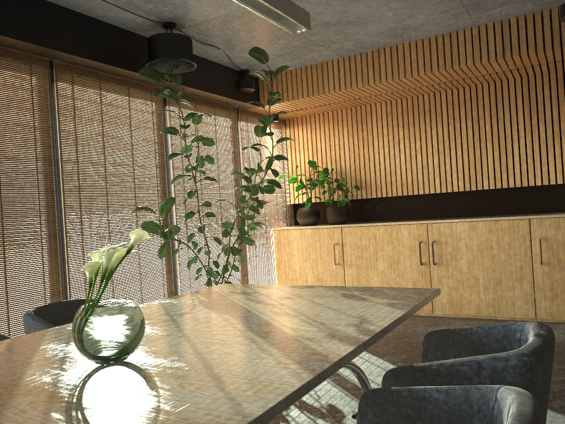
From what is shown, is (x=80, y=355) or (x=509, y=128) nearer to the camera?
(x=80, y=355)

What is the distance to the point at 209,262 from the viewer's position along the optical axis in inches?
230

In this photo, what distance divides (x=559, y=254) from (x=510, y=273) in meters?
0.58

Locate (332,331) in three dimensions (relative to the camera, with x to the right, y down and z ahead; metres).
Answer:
(0.23, 0.56, 2.32)

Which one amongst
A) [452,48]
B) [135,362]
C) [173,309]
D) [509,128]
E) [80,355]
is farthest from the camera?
[509,128]

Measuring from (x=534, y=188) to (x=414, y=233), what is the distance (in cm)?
170

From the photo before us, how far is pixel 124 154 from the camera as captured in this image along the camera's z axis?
208 inches

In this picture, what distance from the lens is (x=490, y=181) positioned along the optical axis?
668cm

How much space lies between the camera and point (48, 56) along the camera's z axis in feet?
14.8

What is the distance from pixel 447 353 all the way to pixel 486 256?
4039 mm

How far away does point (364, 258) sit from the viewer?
6.99 metres

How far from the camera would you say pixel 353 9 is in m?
4.94

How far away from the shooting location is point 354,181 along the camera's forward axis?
768 centimetres

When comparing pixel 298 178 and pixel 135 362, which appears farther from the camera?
pixel 298 178

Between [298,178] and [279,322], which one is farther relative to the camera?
[298,178]

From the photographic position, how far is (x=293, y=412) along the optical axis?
3.71 metres

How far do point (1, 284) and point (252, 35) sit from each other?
354cm

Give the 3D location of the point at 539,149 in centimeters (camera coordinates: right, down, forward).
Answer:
(333, -81, 638)

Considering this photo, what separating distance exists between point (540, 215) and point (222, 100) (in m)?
4.25

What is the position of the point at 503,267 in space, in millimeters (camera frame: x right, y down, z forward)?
(2727, 684, 6068)

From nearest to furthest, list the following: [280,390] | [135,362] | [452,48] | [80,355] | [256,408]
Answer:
[256,408]
[280,390]
[135,362]
[80,355]
[452,48]

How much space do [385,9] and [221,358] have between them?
4214mm

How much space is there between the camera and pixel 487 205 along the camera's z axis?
6.89 metres
